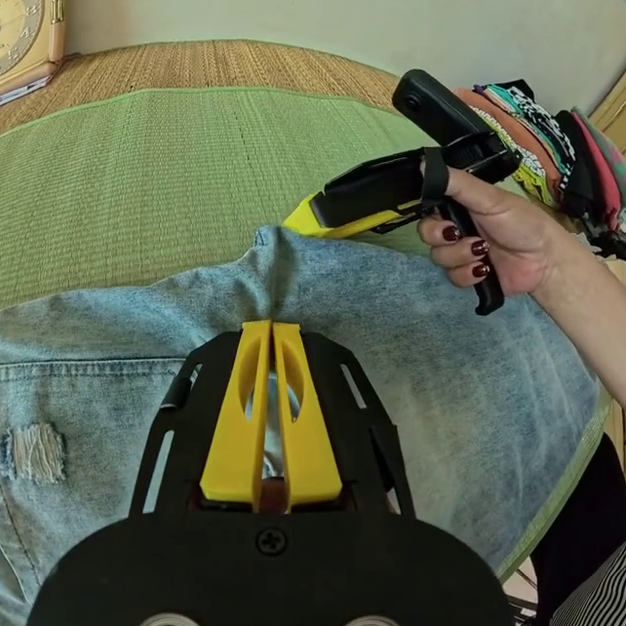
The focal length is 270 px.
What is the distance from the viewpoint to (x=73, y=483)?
0.107 m

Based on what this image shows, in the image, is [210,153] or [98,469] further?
[210,153]

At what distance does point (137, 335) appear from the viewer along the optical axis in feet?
0.514

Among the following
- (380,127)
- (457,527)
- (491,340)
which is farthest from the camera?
(380,127)

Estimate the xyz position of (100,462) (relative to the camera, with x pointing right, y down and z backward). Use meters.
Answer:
(-0.132, 0.094, -0.122)

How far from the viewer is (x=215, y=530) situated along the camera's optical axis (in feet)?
0.140

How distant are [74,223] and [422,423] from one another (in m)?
0.379

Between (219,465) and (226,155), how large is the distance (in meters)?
0.331

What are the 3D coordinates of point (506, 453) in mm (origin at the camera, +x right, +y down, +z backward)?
(212, 141, -229)

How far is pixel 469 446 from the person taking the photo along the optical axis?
0.219m

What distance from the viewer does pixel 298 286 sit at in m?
0.226

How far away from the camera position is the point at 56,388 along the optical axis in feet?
0.390

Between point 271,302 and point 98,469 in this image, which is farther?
point 271,302

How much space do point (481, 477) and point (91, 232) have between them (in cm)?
44.6

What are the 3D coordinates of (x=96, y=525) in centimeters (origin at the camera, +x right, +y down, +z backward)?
(-13.4, 13.4, -10.3)

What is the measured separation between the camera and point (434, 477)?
0.196 m

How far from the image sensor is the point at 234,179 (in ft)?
0.906

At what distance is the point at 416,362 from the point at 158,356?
0.212 m

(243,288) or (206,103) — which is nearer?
(243,288)

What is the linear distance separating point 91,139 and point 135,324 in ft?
0.989

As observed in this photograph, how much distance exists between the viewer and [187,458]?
0.201ft

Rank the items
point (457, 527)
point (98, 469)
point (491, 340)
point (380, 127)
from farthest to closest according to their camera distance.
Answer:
1. point (380, 127)
2. point (491, 340)
3. point (457, 527)
4. point (98, 469)

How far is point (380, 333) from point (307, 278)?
0.080 m
